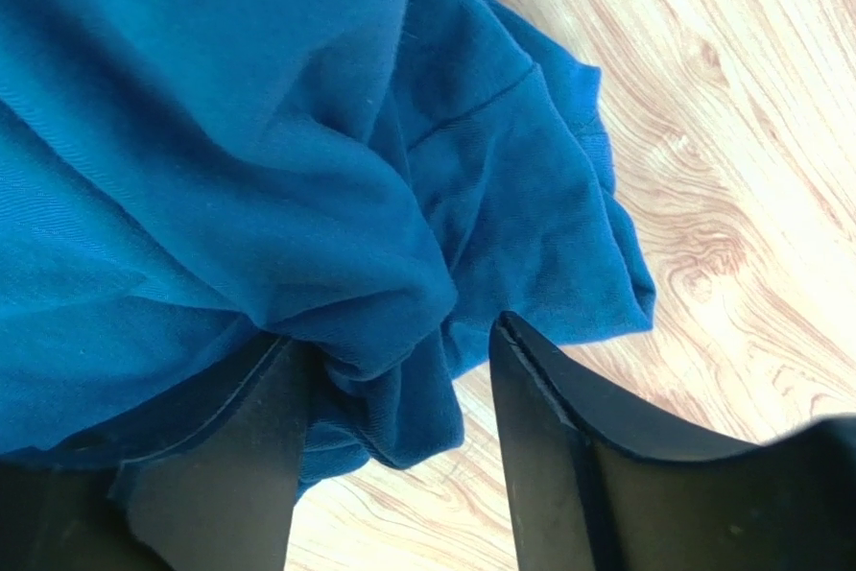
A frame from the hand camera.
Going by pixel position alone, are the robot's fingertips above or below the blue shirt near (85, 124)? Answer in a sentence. The robot's fingertips appear below the blue shirt near (85, 124) in the picture.
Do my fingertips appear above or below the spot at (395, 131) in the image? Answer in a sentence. The fingertips appear below the spot at (395, 131) in the image.
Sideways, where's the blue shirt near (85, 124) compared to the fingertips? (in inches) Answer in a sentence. The lateral move that lines the hand up with the blue shirt near (85, 124) is 1.8 in left.
